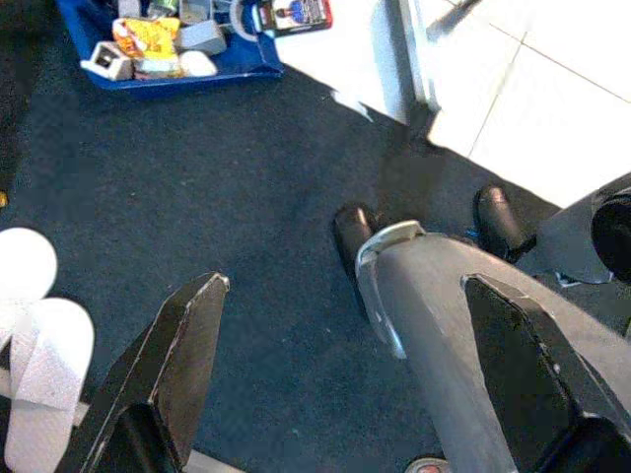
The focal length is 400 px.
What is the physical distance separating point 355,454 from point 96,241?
53.6cm

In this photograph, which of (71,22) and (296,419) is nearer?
(71,22)

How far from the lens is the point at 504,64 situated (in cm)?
70.3

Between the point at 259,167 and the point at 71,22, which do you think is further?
the point at 259,167

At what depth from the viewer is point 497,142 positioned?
69.6 cm

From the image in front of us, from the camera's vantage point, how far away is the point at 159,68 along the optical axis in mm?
559

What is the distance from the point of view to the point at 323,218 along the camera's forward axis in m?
0.655

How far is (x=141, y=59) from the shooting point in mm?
542

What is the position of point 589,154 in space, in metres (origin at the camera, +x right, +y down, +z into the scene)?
(0.485, -0.137, 0.716)

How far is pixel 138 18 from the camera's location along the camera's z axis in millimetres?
533

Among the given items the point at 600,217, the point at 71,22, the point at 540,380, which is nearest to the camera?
the point at 540,380

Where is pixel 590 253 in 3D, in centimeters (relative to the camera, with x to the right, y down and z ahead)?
(28.2, 2.4, 41.4)

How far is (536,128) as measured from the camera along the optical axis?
706mm

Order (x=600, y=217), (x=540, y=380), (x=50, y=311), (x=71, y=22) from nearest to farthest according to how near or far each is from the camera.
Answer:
(x=540, y=380) < (x=600, y=217) < (x=71, y=22) < (x=50, y=311)

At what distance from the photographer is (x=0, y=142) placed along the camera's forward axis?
1.969 ft

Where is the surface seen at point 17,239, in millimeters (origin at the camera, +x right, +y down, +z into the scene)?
(-449, 14, 594)

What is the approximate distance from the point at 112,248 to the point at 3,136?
0.757ft

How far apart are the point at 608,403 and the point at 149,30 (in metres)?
0.614

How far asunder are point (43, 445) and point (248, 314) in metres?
0.348

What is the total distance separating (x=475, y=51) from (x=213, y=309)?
74.4cm

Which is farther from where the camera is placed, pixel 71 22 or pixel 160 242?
pixel 160 242

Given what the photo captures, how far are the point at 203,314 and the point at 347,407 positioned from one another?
62.8 centimetres

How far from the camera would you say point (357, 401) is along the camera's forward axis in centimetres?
65.7
